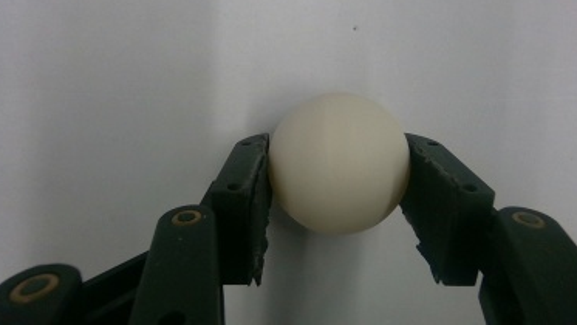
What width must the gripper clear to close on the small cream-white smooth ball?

3.4 centimeters

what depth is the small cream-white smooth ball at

7.7 centimeters

